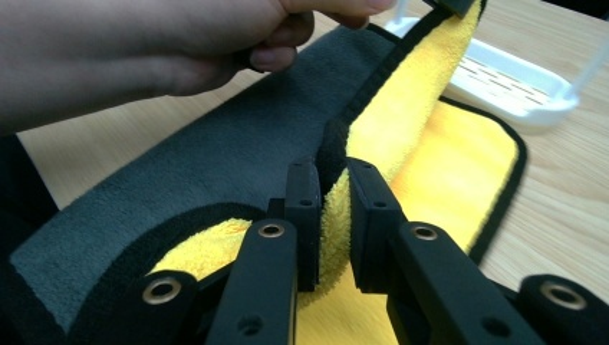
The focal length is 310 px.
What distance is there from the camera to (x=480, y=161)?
0.214m

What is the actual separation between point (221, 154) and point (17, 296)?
10.4cm

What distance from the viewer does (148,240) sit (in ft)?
0.403

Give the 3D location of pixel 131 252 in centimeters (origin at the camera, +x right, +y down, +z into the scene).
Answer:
(-6.6, 3.0, 11.8)

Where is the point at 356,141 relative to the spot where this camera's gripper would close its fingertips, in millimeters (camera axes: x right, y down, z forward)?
(15, -21, 31)

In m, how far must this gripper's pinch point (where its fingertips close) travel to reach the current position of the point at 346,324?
0.074

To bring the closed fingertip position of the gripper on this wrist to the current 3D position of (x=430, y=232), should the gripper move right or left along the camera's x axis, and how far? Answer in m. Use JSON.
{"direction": "right", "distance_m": 0.021}

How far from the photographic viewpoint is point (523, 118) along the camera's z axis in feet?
0.768

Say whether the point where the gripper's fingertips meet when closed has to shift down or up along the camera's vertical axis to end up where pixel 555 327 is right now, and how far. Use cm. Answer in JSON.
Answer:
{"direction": "down", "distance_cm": 1.8}

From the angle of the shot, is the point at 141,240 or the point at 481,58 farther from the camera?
the point at 481,58

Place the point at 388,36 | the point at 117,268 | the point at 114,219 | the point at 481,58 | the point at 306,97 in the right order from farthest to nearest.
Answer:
the point at 481,58, the point at 388,36, the point at 306,97, the point at 114,219, the point at 117,268

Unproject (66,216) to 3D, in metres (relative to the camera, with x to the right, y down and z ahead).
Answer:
(-0.106, 0.020, 0.138)

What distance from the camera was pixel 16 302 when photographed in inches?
4.87

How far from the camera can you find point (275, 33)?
165 millimetres

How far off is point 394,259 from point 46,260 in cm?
14.5

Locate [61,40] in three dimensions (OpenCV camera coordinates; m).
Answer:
(-0.091, -0.049, 0.116)

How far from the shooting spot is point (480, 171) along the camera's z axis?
0.686 ft

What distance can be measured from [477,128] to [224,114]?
0.184 m

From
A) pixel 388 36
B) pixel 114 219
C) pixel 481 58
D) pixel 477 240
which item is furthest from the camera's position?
pixel 481 58

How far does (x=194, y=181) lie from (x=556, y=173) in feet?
0.790

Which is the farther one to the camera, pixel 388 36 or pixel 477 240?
pixel 388 36

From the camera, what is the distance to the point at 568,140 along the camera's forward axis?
0.792ft

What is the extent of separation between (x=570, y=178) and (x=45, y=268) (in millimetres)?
308

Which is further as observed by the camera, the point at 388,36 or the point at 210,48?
the point at 388,36

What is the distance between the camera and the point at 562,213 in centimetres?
19.4

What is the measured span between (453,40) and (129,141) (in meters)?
0.226

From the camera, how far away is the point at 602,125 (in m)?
0.256
